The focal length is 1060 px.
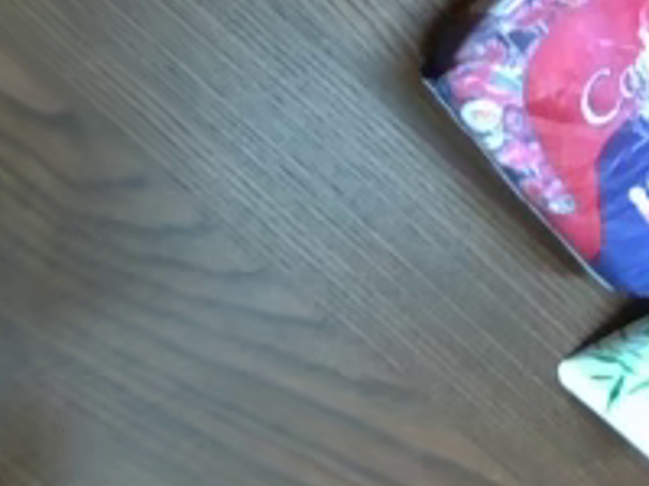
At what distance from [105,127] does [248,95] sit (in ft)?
0.190

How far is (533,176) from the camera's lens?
0.387 metres

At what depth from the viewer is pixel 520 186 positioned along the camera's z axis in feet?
1.288

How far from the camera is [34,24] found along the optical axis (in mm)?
394

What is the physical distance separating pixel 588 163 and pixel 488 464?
0.476 feet

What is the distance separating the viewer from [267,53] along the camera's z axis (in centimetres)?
41.6

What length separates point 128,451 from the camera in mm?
427

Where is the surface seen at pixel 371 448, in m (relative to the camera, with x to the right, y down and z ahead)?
(0.018, 0.084, 0.449)

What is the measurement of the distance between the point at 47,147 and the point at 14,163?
14 millimetres

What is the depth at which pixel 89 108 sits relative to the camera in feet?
1.323

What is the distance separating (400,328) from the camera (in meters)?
0.444

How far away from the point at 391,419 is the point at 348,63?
14.8 centimetres

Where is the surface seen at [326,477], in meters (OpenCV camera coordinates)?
(-0.001, 0.095, 0.447)

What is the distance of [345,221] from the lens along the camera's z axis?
0.433 meters

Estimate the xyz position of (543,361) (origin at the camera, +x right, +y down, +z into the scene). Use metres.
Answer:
(0.090, 0.048, 0.460)

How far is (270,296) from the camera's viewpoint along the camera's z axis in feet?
1.412
